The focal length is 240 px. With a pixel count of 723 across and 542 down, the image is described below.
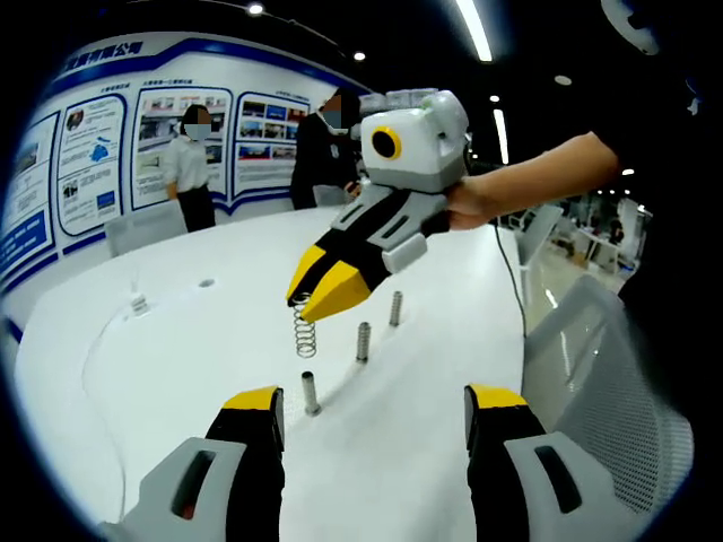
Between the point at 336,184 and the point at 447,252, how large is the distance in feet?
3.407

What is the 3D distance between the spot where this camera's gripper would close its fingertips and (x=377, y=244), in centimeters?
9.2

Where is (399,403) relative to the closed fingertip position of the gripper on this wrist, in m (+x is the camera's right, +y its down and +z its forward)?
(0.030, 0.084, 0.125)

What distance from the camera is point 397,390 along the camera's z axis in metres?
0.258

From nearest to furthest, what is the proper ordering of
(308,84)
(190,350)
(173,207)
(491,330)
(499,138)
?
(190,350) < (491,330) < (173,207) < (308,84) < (499,138)

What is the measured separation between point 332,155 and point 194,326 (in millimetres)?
1425

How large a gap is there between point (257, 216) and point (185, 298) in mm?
2211

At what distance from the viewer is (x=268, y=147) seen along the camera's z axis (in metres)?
2.083

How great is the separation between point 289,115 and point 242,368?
276.0 centimetres

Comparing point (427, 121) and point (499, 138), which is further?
point (499, 138)

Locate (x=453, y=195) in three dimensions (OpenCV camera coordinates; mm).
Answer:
(69, -67, 181)

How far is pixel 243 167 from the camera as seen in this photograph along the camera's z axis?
1.947 m

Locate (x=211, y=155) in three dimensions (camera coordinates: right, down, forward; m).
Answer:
(-1.419, -1.096, 1.607)

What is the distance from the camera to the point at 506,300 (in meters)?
0.483

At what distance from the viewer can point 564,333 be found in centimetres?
27.2

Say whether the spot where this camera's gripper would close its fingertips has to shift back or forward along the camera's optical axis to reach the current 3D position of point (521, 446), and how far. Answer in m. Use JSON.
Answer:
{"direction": "back", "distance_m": 0.066}

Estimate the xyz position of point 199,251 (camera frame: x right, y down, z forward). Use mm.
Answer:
(-536, -81, 615)

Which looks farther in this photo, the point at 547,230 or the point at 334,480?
the point at 547,230

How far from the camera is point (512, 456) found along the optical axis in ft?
0.153

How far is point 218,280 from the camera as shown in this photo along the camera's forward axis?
0.459 metres

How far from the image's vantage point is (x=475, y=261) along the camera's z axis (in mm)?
720

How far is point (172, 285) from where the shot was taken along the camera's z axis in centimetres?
41.4

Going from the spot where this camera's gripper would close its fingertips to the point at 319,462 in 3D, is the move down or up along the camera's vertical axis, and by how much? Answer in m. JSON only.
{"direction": "down", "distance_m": 0.111}

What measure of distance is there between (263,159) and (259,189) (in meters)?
0.319

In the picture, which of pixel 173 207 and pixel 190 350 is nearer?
pixel 190 350

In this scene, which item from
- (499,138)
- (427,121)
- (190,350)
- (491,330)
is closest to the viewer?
(427,121)

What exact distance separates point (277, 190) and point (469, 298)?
2500mm
